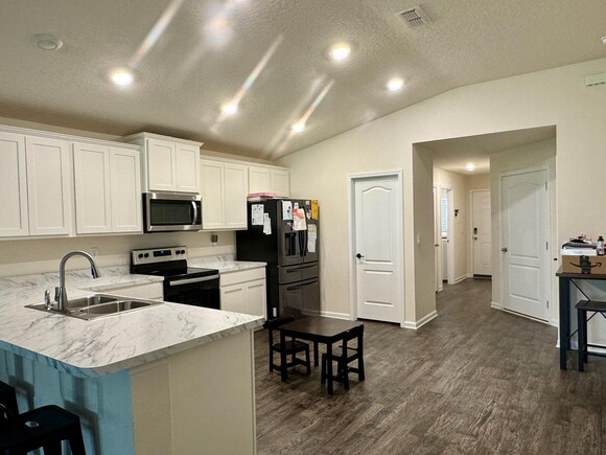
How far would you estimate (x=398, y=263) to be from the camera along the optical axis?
5.29 m

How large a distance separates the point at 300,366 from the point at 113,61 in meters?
2.99

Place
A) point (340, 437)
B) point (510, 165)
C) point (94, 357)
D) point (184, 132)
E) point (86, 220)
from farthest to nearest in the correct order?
point (510, 165)
point (184, 132)
point (86, 220)
point (340, 437)
point (94, 357)

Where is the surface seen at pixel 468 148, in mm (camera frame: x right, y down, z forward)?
(2160, -1035, 5480)

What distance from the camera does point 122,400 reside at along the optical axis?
165cm

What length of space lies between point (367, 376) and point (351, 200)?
2.58 metres

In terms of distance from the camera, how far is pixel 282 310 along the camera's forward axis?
17.3 feet

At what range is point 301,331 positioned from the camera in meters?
3.40

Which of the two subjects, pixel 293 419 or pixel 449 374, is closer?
pixel 293 419

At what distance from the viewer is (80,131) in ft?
13.2

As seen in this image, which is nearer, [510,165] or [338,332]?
[338,332]

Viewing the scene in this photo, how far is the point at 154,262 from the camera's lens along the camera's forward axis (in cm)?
446

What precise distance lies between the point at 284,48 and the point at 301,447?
288 centimetres

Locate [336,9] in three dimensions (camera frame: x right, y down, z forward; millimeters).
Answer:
(238, -1525, 2947)

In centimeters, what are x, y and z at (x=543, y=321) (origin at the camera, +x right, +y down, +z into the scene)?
(305, 119, 531)

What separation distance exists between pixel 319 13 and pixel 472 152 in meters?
3.69

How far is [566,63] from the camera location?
4116mm

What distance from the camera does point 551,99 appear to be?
4.25 m

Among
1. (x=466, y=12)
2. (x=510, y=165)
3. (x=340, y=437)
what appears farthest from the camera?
(x=510, y=165)

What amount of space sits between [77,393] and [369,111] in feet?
13.9

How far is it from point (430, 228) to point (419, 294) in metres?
1.00

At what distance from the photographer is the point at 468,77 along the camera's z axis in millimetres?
4485

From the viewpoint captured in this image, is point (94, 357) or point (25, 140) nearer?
point (94, 357)
